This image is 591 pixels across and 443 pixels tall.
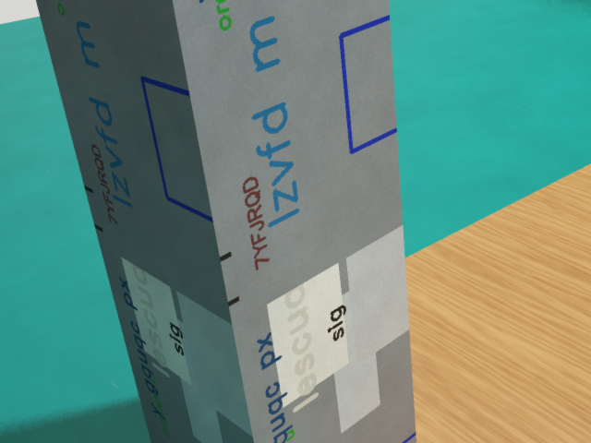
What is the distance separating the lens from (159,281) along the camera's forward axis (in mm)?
258

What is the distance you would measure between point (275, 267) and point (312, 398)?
0.052 meters

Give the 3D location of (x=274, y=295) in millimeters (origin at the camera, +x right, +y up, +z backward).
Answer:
(-6, -21, -240)

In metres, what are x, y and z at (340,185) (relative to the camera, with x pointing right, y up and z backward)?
(0.013, 0.010, -0.245)

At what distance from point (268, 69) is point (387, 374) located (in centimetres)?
12.3

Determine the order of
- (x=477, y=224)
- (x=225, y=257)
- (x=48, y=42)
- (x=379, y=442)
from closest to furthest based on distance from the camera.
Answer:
1. (x=225, y=257)
2. (x=48, y=42)
3. (x=379, y=442)
4. (x=477, y=224)

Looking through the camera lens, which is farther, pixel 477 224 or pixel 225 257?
pixel 477 224

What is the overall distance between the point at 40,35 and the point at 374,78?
75.5 centimetres

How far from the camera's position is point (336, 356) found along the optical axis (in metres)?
0.267

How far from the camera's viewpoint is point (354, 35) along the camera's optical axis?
0.231 m

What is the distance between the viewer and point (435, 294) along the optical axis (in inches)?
15.66

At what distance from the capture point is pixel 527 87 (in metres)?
0.618

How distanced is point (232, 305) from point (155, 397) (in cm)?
8.8

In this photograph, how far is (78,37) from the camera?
23.3 centimetres

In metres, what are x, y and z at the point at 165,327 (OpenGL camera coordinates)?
(-0.041, -0.034, -0.268)

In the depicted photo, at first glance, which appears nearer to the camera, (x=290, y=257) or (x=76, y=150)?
(x=290, y=257)

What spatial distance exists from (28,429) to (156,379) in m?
0.087

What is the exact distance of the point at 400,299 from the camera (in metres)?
0.281

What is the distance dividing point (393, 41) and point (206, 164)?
57.0 cm

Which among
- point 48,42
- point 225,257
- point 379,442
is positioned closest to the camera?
point 225,257

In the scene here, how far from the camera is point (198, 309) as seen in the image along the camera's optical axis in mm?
245

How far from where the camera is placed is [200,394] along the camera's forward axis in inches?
10.58
